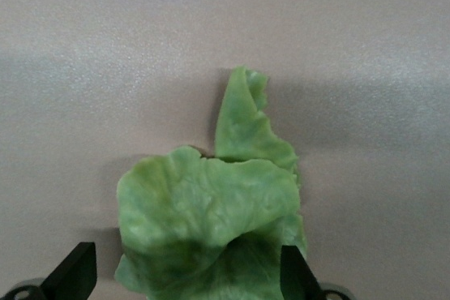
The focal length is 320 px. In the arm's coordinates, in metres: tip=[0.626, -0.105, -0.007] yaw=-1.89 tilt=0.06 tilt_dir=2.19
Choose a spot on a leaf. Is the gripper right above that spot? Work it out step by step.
Leaf: pixel (210, 227)
Going straight down, the gripper lands at: (188, 260)
Gap right in the image ≈ 0.012 m
Gap up in the image ≈ 0.027 m
Image right, in the arm's axes = (cos(yaw), sin(yaw)) = (cos(-1.89), sin(-1.89)) = (-0.314, -0.949)
Image up, in the arm's axes = (-sin(yaw), cos(yaw)) = (0.949, -0.314)
Move = gap right × image right + gap up × image up = 0.012 × (-0.314, -0.949) + 0.027 × (0.949, -0.314) = (0.022, -0.020) m
Goal = tip + move = (0.626, -0.105) + (0.022, -0.020) = (0.648, -0.125) m
Distance to move = √(0.022² + (-0.020)²) = 0.030 m
Lined up (within 0.02 m)? 0.030 ≥ 0.02, so no
